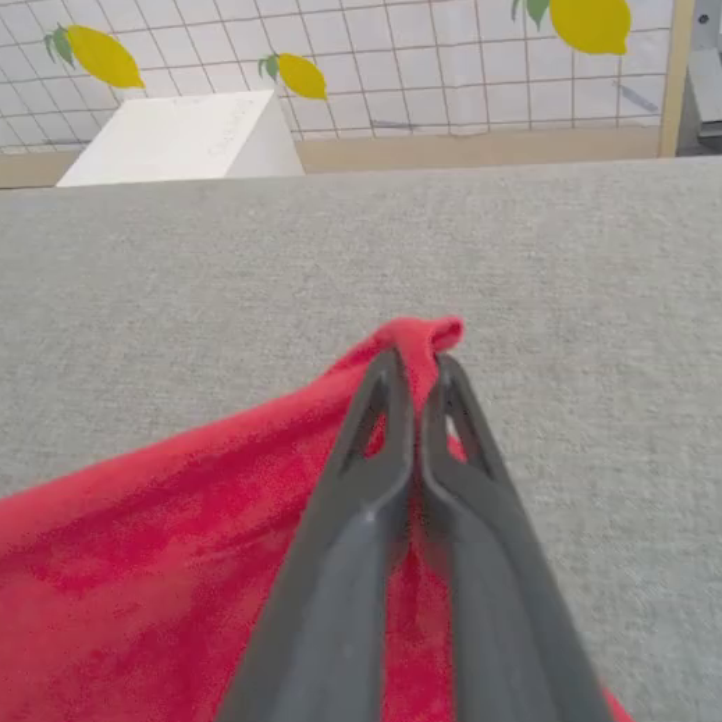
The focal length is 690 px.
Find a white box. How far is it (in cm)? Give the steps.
Position in the image: (214, 137)
Endpoints: (91, 142), (288, 132)
Size in pixels = √((288 - 91)² + (142 - 132)²) = 197 px
Physical size ≈ 24.7 cm
Depth = focal length · physical size / size in pixels = 690 · 24.7 / 197 = 86.5 cm
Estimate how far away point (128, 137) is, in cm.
85.6
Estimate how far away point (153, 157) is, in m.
0.80
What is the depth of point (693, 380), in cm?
20.8
